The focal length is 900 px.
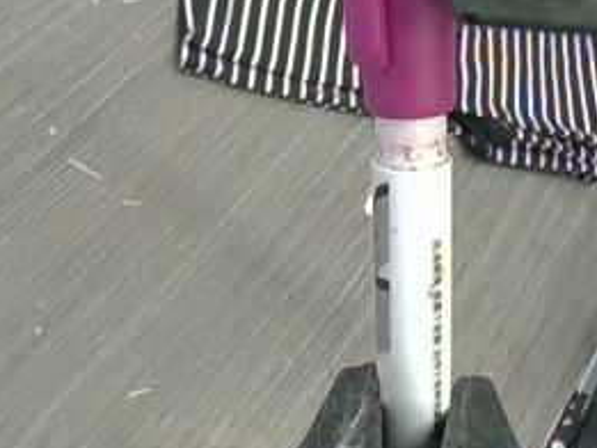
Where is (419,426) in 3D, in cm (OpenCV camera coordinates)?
(1.6, 2.7, 11.8)

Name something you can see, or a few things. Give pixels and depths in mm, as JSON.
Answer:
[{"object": "capped pen", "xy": [417, 257], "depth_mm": 110}]

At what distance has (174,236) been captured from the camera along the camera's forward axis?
443 millimetres

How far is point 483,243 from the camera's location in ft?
1.63

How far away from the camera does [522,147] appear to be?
52.8cm

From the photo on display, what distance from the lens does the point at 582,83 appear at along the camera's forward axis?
56.5 centimetres

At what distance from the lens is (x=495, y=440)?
10.8 centimetres

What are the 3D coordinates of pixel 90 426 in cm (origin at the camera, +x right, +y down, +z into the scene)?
(-8.7, 8.6, 38.7)

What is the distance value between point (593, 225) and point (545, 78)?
9.8 centimetres

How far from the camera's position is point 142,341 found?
412 mm

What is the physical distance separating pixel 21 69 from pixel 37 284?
4.53 inches

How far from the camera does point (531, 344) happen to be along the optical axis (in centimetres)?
47.5

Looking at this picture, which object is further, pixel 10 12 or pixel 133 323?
pixel 10 12

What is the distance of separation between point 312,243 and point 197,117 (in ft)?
0.29

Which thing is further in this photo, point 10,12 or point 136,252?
point 10,12

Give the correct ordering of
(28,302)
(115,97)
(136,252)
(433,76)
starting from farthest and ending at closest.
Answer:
(115,97), (136,252), (28,302), (433,76)

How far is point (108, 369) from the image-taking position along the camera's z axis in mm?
402

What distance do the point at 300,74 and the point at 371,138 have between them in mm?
53
